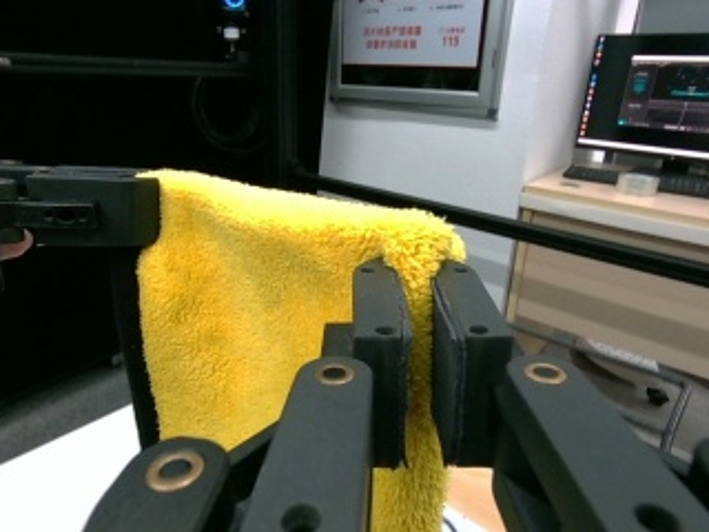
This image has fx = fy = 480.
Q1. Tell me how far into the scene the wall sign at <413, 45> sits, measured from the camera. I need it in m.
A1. 1.46 m

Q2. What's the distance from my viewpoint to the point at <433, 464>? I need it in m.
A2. 0.09 m

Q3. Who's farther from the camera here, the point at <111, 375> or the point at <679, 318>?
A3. the point at <111, 375>

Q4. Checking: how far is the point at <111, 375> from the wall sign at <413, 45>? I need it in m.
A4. 1.50 m

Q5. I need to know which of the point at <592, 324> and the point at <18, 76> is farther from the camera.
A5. the point at <592, 324>

